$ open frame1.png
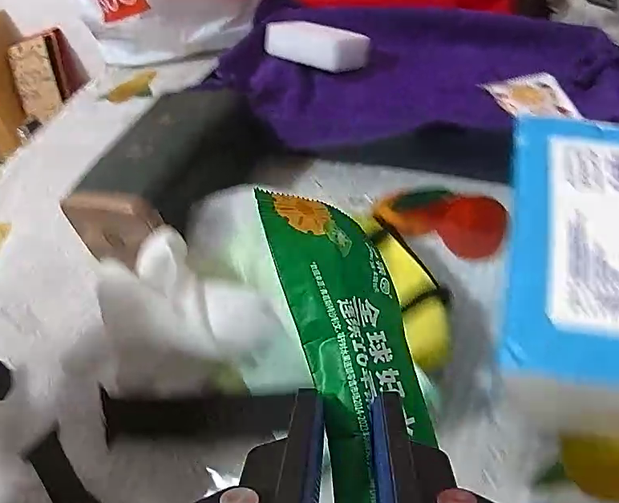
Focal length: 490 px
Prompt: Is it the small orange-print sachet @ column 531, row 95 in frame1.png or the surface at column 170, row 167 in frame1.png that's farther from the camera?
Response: the small orange-print sachet @ column 531, row 95 in frame1.png

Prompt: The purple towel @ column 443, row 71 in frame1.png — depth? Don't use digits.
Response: three hundred ninety-five millimetres

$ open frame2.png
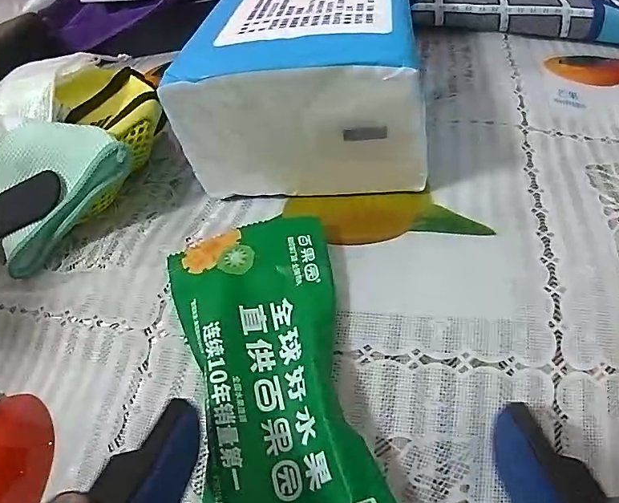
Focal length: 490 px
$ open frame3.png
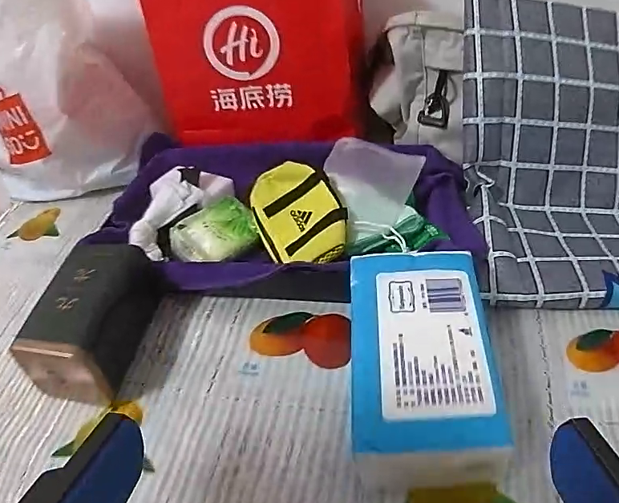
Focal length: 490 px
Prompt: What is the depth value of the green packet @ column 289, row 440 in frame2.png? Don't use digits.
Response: one hundred nineteen millimetres

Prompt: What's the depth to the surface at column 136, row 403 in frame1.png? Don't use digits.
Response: two hundred twenty millimetres

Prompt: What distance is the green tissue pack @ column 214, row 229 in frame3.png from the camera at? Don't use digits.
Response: four hundred fifty-one millimetres

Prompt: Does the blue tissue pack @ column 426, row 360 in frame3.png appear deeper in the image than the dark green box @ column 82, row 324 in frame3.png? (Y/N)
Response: N

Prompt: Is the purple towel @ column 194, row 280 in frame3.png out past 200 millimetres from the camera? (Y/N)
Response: Y

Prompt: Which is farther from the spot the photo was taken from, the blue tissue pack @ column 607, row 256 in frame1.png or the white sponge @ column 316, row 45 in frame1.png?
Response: the white sponge

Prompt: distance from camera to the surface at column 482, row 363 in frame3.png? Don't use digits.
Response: two hundred seventy-two millimetres

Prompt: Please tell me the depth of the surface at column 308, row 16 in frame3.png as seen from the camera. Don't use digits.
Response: four hundred sixty-six millimetres

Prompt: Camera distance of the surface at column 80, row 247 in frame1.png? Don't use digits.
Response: three hundred forty-four millimetres

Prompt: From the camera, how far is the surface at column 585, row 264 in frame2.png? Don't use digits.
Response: one hundred forty-five millimetres

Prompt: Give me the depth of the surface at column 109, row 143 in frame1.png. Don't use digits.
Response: four hundred forty-one millimetres

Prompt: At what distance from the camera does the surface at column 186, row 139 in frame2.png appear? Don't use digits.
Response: one hundred seventy-four millimetres

